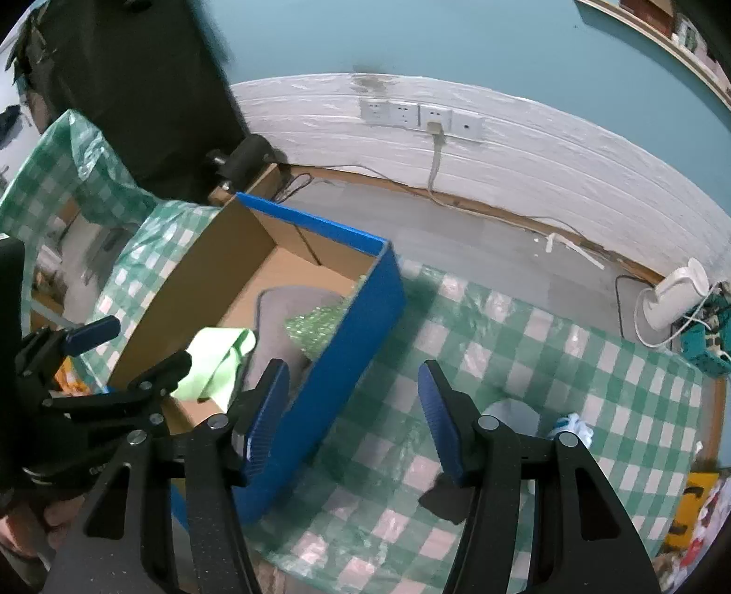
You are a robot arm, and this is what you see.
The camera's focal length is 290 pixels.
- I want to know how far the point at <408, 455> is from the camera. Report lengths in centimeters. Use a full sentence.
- The camera's distance to the point at <408, 455> comes out to 26.4 centimeters.
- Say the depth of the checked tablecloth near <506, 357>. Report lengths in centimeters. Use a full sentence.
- The range from the camera to the checked tablecloth near <506, 357> is 29.5 centimeters.
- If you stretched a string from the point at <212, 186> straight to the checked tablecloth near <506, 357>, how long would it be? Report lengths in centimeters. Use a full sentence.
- The straight-line distance between the point at <212, 186> and the checked tablecloth near <506, 357> is 103.5 centimeters.
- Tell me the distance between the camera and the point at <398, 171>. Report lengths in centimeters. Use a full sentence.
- The z-distance from the camera to the point at <398, 171> is 85.5 centimeters.
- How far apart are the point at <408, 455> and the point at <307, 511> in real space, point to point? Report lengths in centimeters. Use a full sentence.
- The point at <408, 455> and the point at <307, 511> sit about 12.3 centimeters from each other.
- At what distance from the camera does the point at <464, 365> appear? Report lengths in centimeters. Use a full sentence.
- The photo places the point at <464, 365> at a depth of 29.9 centimeters.
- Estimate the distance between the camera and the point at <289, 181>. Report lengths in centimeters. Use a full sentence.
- In camera coordinates, the point at <289, 181> has a depth of 100.9 centimeters.
